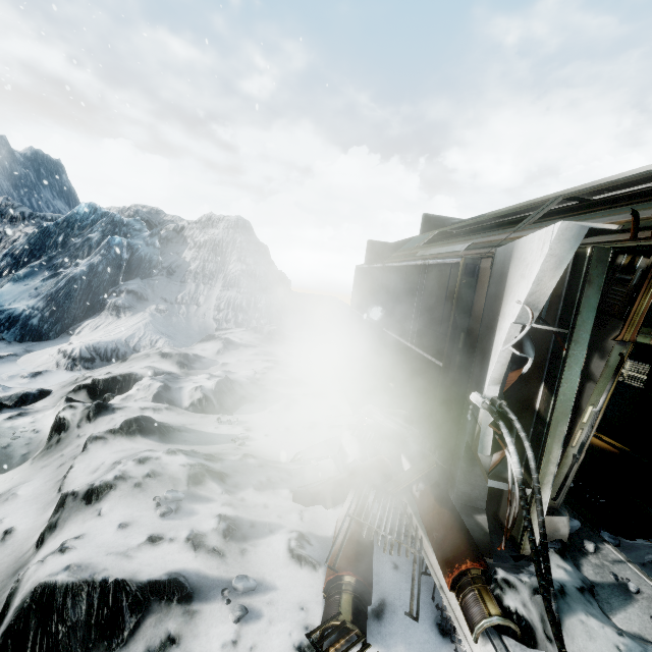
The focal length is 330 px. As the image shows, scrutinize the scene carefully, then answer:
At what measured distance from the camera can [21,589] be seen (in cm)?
220

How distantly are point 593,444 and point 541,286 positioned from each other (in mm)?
6443

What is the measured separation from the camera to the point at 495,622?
6.89ft

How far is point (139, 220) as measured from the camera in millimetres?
16281

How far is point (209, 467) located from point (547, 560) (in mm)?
3054

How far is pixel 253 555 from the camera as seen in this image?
2.72 meters

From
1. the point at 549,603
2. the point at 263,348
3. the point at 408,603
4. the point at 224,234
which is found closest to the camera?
the point at 549,603

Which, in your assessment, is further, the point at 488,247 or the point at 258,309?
the point at 258,309

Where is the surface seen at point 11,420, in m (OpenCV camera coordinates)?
(-5.15, 1.54, 5.34)

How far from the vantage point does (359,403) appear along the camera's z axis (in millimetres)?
6098

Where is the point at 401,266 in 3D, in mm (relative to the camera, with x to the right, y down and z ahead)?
(1516, -1190, 6512)

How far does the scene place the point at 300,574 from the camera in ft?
8.66

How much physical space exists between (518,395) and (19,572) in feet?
14.7

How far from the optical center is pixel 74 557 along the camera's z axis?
2.34 m

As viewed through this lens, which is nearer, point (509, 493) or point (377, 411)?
point (509, 493)

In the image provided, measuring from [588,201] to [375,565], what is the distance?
5009 mm

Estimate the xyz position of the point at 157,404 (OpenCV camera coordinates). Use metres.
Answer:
(-2.80, 1.31, 5.42)

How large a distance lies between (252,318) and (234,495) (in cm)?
1031

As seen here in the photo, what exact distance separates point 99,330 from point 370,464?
10.8 metres

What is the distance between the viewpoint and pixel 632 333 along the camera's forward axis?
96.8 inches

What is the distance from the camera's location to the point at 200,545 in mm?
2631

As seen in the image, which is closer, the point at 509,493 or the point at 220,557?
the point at 509,493

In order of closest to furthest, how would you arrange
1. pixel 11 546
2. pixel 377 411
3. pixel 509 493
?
pixel 509 493
pixel 11 546
pixel 377 411
